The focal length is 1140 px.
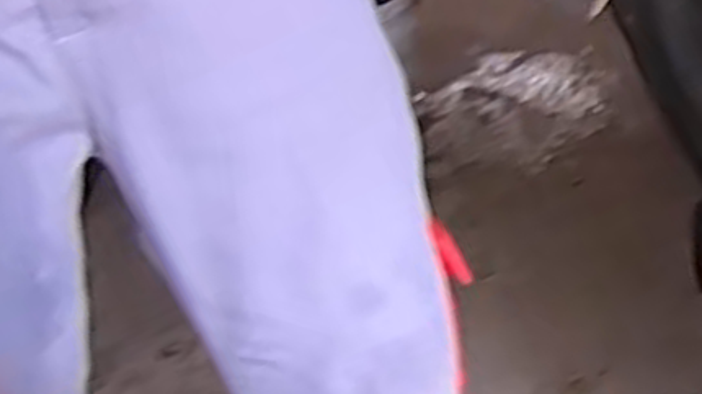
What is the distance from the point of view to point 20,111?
1.818 ft

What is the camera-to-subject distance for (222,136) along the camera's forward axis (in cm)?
59.4

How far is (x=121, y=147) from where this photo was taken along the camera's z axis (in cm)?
59.5

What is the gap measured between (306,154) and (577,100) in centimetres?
170.9

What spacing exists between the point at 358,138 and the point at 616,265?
3.712ft

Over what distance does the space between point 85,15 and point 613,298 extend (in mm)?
1216

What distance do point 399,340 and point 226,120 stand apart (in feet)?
0.557

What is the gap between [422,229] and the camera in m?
0.663

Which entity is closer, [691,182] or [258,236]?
[258,236]

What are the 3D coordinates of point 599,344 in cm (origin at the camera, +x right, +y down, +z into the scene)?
(34.2, 20.2, 154.2)

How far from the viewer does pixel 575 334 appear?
1556 mm

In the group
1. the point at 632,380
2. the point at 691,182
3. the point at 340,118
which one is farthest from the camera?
the point at 691,182

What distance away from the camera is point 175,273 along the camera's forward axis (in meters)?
0.646

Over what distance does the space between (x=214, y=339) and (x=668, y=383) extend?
944mm

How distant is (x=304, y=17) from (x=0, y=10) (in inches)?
5.87

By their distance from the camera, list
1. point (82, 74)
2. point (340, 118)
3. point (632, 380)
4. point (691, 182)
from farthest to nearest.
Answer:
point (691, 182)
point (632, 380)
point (340, 118)
point (82, 74)

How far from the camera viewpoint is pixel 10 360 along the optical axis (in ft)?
1.901

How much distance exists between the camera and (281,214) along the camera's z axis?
0.626 meters

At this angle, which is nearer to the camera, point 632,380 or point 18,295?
point 18,295

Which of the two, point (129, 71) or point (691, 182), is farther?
point (691, 182)

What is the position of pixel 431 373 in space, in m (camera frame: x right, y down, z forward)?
(0.048, 0.105, 0.673)

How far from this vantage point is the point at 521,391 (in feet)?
4.734

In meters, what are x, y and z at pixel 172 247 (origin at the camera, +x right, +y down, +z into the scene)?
(-0.097, 0.028, 0.634)
